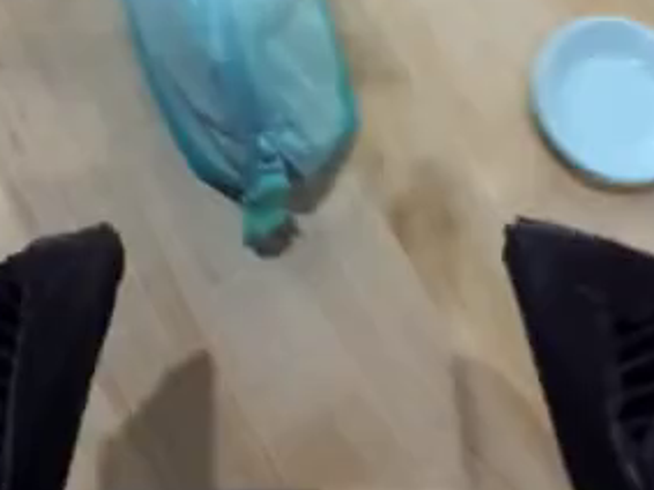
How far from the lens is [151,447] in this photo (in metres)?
0.337

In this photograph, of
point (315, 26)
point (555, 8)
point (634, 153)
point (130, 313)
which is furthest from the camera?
point (555, 8)

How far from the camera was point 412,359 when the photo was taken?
356mm

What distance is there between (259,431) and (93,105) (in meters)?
0.155

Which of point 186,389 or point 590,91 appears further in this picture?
point 590,91

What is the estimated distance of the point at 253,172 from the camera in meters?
0.311

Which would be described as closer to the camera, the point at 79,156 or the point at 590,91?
the point at 79,156

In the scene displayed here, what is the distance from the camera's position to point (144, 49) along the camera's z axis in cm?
34.8

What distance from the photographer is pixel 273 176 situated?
30.9 cm

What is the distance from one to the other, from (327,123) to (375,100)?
0.063 metres

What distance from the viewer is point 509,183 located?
1.241ft

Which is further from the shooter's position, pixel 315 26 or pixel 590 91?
pixel 590 91

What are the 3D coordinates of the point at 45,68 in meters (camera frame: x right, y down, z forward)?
(-0.124, -0.078, 0.363)

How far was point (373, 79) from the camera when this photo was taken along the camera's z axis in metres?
0.381

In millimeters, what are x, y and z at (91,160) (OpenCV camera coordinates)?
(-101, -36, 358)

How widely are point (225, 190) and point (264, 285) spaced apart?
43 mm

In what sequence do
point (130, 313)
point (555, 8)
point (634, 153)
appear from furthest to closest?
point (555, 8)
point (634, 153)
point (130, 313)

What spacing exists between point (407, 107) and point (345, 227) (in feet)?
0.209

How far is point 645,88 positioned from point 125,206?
0.786 ft

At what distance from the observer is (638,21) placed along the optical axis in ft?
1.324

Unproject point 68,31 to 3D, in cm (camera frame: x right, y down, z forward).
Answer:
(-11.5, -9.5, 36.8)

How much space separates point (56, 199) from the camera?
35.3cm

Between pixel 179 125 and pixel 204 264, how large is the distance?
0.193ft
